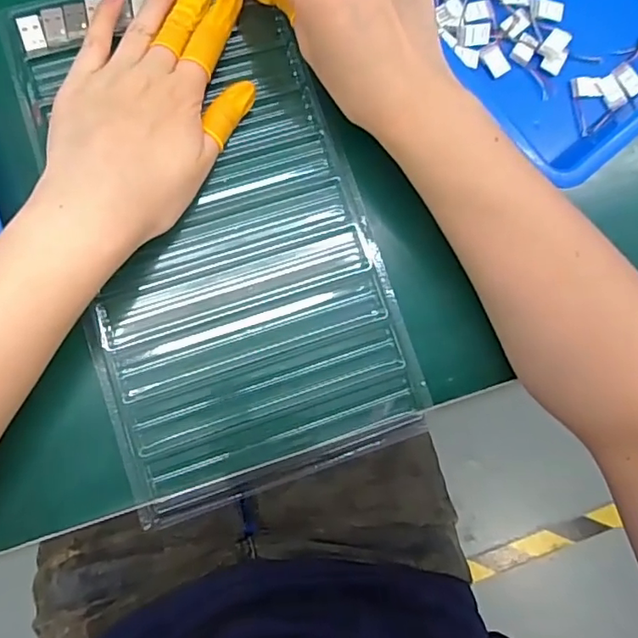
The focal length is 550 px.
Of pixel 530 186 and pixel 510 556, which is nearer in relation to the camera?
pixel 530 186

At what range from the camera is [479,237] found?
28.6 centimetres

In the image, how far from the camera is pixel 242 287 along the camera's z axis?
305mm

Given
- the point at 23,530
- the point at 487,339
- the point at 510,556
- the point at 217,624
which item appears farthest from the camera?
the point at 510,556

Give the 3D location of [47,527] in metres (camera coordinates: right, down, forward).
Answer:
(-0.138, 0.104, 0.272)

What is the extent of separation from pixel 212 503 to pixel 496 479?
0.91 meters

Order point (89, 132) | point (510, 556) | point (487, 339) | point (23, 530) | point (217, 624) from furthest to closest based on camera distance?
point (510, 556) > point (217, 624) > point (487, 339) > point (23, 530) > point (89, 132)

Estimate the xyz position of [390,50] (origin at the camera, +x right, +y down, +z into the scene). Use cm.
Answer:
(3.3, -13.0, 25.8)

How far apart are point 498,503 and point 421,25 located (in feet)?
3.30

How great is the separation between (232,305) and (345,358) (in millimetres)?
70

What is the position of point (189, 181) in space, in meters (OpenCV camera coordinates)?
(-0.066, -0.069, 0.265)

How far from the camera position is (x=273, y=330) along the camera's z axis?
0.31 m

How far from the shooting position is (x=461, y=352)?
1.052ft

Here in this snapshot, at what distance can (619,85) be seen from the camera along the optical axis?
0.34m

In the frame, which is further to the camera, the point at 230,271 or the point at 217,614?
the point at 217,614

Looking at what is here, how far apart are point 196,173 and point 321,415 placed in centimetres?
14.7

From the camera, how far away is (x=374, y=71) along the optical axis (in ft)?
0.86

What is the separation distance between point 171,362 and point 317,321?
0.08 meters

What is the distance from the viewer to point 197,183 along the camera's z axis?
0.895ft

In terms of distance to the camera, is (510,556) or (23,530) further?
(510,556)

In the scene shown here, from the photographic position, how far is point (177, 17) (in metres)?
0.28

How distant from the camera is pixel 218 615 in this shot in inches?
15.65
